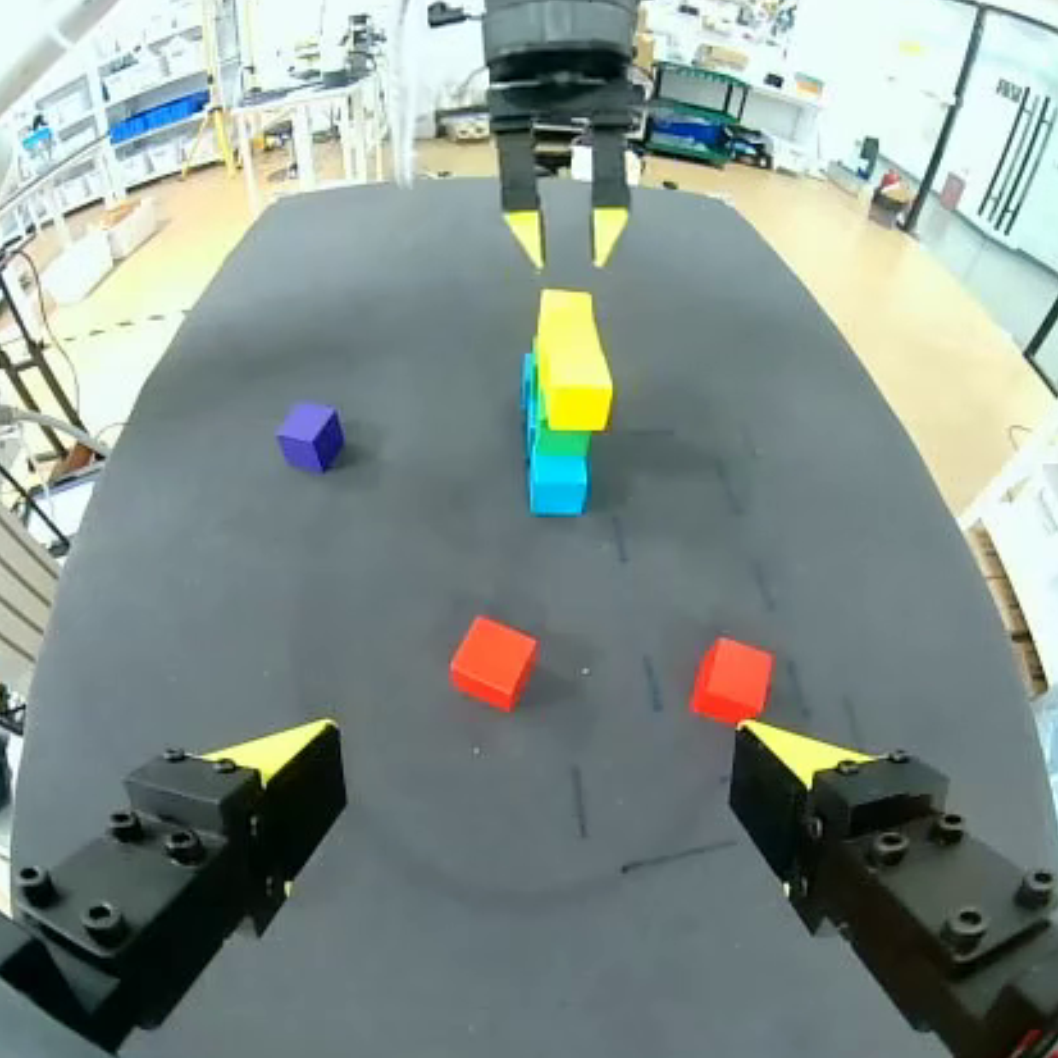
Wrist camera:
(1) Width of the yellow cube seen at [577, 385] please.
A) 7 cm
B) 3 cm
Solution: B
(2) For my depth test, please say which of the yellow cube seen at [577, 385] and the small purple cube seen at [311, 436] is the farther object.
A) the small purple cube
B) the yellow cube
Solution: A
(3) What's the depth of the red cube seen at [493, 662] in this frame?
A) 48 cm
B) 24 cm
Solution: B
